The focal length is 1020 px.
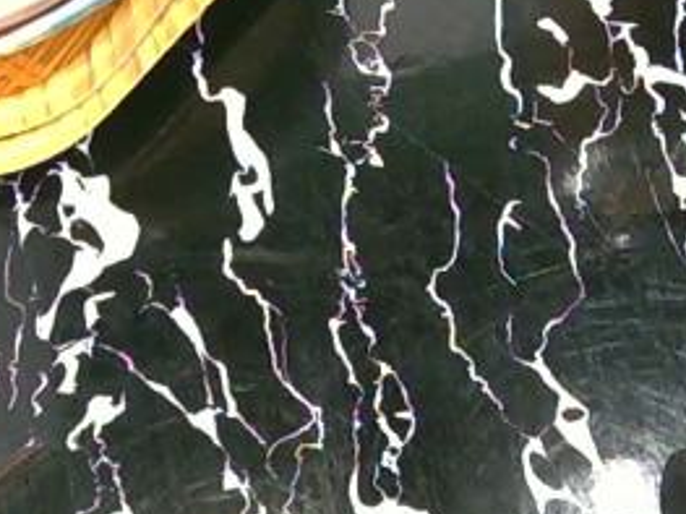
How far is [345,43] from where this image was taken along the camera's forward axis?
1.141 feet

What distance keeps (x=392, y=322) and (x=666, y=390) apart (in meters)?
0.089

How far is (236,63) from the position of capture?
35.0 centimetres

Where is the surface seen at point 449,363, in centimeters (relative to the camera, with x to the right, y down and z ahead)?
(3.4, 3.4, 32.1)

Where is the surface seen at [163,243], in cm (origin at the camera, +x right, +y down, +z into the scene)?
(-5.9, -0.4, 33.8)

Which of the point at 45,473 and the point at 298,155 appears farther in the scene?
the point at 298,155

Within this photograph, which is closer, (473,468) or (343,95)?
(473,468)

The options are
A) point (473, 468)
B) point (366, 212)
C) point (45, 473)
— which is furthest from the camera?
point (366, 212)

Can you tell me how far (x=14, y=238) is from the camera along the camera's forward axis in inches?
13.49

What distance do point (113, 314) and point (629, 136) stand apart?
0.178 m

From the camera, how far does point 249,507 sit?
0.316 meters

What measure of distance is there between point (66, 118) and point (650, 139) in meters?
0.185

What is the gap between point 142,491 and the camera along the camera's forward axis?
32.0cm

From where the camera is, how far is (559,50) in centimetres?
34.1

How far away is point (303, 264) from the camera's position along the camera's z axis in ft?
1.090

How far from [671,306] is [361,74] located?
127 millimetres

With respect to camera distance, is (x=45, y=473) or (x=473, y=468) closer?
(x=45, y=473)

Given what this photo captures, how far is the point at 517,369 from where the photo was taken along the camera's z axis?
31.9 cm

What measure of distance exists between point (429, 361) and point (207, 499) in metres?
0.083

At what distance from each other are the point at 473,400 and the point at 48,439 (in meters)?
0.137

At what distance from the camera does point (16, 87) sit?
0.312 m

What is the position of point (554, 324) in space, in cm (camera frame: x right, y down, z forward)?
(6.7, 2.2, 32.1)

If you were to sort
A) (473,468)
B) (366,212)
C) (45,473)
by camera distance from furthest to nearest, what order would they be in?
(366,212)
(473,468)
(45,473)
